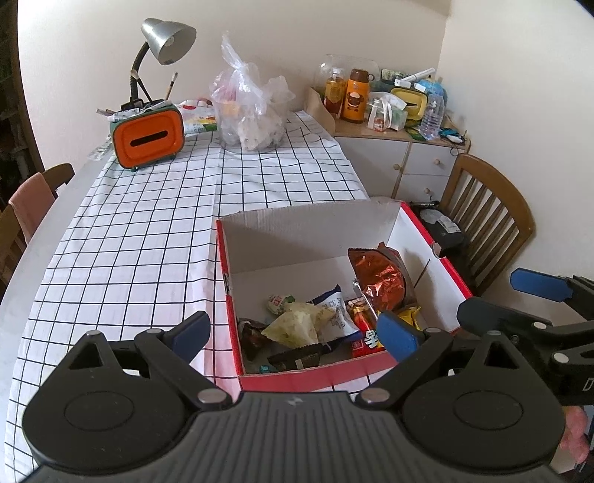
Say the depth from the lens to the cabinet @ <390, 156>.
88.0 cm
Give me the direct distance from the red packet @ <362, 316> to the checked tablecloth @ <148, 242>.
37.9 cm
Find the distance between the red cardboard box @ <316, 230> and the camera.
40.2 cm
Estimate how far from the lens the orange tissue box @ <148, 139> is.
58.5 cm
